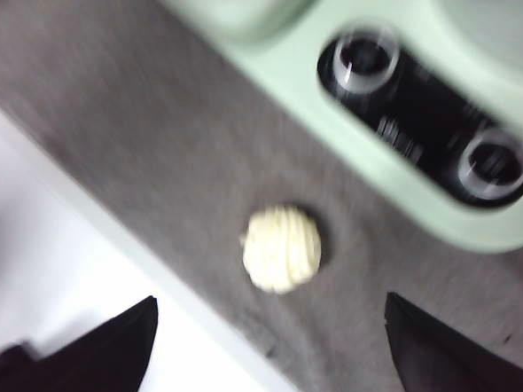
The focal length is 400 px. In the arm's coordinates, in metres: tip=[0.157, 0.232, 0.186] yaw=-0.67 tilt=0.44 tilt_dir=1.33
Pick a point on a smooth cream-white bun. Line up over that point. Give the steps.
Smooth cream-white bun: at (283, 243)
Going straight down, the gripper lands at: (312, 264)
Gap right in the picture ≈ -0.018 m
Gap up in the picture ≈ 0.014 m
Picture right, in the arm's axes = (cos(yaw), sin(yaw)) = (cos(-0.67), sin(-0.67)) = (0.784, -0.621)
Picture up, in the arm's axes = (-sin(yaw), cos(yaw)) = (0.621, 0.784)
Move = gap right * picture right + gap up * picture up = -0.018 * (0.784, -0.621) + 0.014 * (0.621, 0.784) = (-0.005, 0.022) m
New position = tip + move = (0.157, 0.232) + (-0.005, 0.022) = (0.152, 0.254) m
Distance to move = sqrt((-0.005)^2 + 0.022^2) = 0.023 m
Lined up before moving (within 0.02 m)? 0.023 >= 0.02, so no
